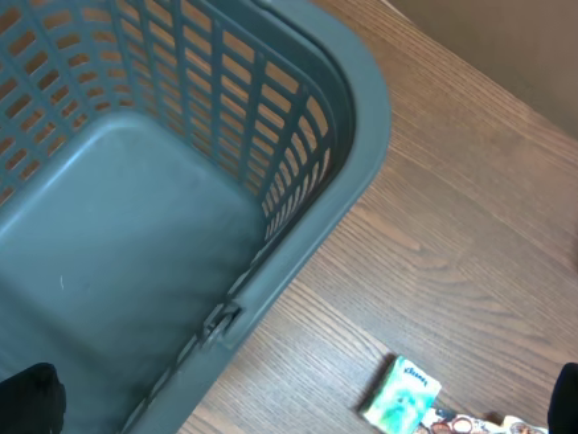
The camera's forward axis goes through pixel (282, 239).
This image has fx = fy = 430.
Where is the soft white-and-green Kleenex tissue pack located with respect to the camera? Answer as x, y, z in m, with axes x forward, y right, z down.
[0.444, 0.125, 0.168]

